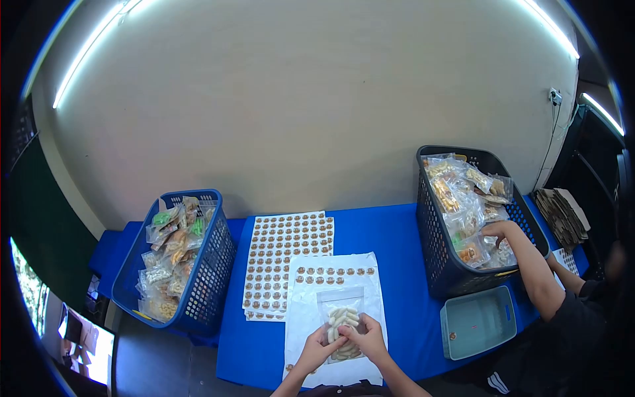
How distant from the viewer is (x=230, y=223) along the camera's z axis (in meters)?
1.04

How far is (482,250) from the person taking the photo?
0.46 meters

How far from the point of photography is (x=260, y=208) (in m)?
0.98

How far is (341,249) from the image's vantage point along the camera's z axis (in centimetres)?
83.5

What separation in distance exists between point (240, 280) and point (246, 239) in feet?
0.72

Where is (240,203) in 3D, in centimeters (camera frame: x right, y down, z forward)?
(-40.3, 1.0, 96.4)

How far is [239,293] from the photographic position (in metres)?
0.70

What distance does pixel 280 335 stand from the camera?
0.58 metres

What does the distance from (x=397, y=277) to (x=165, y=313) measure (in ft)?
2.91

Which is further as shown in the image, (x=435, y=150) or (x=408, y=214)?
(x=408, y=214)

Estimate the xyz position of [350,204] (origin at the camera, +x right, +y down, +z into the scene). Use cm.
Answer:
(13.2, 1.2, 91.4)

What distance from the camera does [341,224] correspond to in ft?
3.03

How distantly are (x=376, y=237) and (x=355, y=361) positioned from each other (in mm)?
520

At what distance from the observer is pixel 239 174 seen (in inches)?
33.61

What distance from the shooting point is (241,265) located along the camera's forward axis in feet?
2.61

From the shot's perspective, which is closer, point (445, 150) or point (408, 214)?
point (445, 150)

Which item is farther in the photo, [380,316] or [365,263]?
[365,263]

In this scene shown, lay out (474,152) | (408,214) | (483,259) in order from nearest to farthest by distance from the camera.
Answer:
(483,259) < (474,152) < (408,214)

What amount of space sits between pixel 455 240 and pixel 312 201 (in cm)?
60.3

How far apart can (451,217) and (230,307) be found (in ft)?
2.78

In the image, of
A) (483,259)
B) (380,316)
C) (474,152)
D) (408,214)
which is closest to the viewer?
(483,259)

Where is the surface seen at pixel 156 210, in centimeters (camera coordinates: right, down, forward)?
(-78.5, 4.3, 73.3)

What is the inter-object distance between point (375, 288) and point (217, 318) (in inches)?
24.74
